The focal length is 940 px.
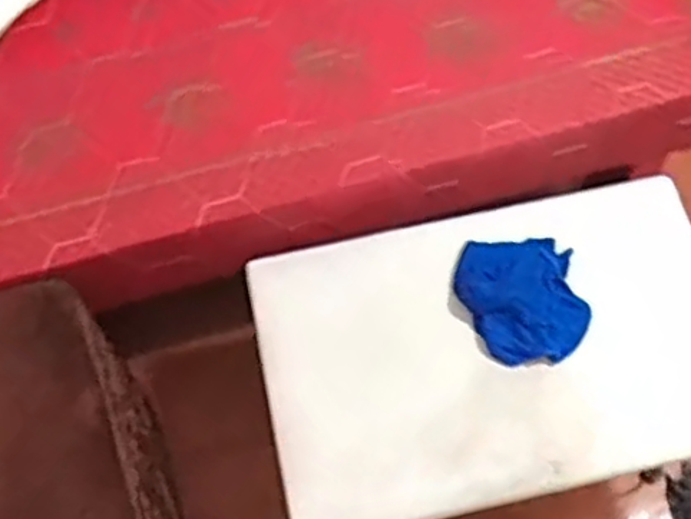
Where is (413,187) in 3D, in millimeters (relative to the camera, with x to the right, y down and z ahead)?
(73, -78, 1004)

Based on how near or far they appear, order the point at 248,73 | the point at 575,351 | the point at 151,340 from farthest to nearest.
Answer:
the point at 151,340, the point at 248,73, the point at 575,351

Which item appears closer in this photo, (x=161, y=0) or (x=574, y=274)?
(x=574, y=274)

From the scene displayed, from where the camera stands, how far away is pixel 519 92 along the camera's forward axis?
3.267 ft

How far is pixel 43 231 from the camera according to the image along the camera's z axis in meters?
0.952

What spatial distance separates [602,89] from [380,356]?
37.9 centimetres

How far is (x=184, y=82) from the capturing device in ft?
3.510

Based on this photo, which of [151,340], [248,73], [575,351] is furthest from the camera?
[151,340]

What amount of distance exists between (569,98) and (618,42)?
0.114 m

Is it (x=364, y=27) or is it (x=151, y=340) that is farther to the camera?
(x=151, y=340)

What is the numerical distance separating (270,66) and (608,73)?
0.382 m

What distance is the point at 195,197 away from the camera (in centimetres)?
96.7

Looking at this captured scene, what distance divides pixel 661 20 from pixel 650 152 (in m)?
0.152

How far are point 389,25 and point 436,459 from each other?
503 millimetres

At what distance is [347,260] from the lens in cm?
101.1

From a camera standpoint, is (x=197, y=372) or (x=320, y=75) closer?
(x=320, y=75)

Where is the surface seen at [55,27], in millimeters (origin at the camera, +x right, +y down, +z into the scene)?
(-331, -264, 1078)

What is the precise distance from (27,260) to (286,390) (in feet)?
0.943

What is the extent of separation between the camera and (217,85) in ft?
3.482

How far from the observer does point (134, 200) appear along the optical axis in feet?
3.155

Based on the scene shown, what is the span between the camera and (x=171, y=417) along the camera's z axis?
1.251 meters

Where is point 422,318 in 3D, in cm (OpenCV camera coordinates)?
(8.0, 6.2, 97.3)

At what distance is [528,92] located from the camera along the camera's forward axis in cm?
99.8
